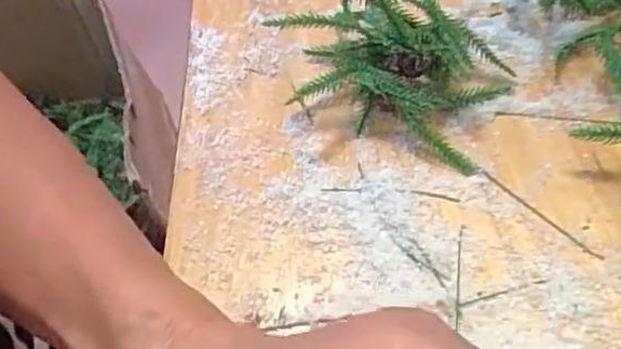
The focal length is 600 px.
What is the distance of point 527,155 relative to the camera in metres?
0.331

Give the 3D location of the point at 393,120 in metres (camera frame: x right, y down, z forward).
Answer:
(0.050, -0.033, 0.359)

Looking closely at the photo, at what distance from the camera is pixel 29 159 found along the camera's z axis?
26.4 cm

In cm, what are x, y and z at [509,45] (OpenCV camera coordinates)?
(13.3, -8.6, 38.9)

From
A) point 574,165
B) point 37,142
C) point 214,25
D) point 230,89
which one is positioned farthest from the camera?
point 214,25

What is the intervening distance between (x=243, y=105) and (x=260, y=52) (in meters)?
0.050

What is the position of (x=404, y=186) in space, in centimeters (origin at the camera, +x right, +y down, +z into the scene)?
(5.1, 0.6, 32.6)

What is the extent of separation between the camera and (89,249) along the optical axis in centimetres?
22.1

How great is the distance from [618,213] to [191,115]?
25.4 cm

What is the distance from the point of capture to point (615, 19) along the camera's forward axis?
0.376m

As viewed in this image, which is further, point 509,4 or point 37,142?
point 509,4

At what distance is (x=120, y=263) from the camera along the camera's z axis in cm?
21.5

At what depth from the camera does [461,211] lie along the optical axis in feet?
1.025

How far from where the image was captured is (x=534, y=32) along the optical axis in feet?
1.285

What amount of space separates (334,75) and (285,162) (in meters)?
0.071

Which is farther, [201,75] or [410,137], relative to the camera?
[201,75]

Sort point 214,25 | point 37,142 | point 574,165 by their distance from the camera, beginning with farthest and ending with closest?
point 214,25
point 574,165
point 37,142

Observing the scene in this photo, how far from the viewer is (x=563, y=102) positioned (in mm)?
351

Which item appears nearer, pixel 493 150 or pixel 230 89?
pixel 493 150

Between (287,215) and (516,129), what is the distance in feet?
0.469

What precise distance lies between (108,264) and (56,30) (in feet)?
2.931

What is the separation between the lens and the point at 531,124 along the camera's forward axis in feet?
1.131

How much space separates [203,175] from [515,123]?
7.29 inches
